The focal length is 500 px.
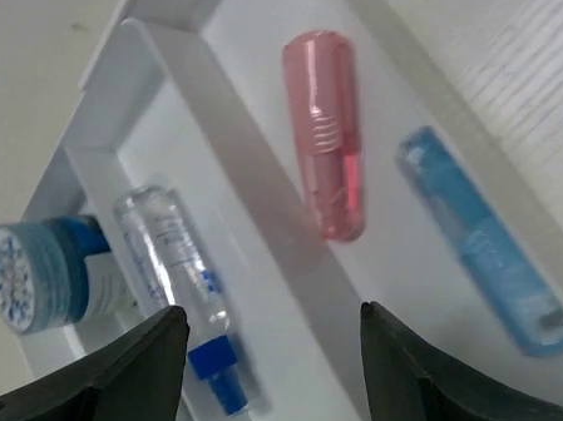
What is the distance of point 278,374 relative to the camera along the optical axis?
0.247m

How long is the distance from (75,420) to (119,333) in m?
0.283

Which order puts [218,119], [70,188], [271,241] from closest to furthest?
[271,241], [218,119], [70,188]

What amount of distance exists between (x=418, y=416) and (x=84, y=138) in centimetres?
27.0

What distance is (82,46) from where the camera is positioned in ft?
1.124

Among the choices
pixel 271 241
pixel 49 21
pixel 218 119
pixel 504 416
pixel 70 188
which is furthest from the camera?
pixel 49 21

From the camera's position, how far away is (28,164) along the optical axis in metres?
0.413

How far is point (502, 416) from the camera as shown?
0.209ft

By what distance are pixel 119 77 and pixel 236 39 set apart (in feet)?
0.233

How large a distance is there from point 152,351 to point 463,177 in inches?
4.76

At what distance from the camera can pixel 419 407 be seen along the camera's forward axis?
7.9 cm

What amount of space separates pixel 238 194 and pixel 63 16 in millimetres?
235

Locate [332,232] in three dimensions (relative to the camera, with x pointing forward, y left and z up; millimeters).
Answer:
(211, -22, -10)

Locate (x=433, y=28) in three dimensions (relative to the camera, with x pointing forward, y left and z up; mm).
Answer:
(181, -54, 65)

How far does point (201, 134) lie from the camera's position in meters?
0.216

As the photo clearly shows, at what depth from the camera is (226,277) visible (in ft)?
0.870

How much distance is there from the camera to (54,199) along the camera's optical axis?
334 mm

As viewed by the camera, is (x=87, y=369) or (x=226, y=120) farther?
(x=226, y=120)

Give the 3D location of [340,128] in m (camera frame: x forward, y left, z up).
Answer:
(0.204, -0.024, 0.033)

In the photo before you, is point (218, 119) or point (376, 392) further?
point (218, 119)

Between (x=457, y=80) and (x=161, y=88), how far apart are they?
6.57 inches

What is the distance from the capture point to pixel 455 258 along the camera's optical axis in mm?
182

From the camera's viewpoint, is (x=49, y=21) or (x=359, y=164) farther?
(x=49, y=21)
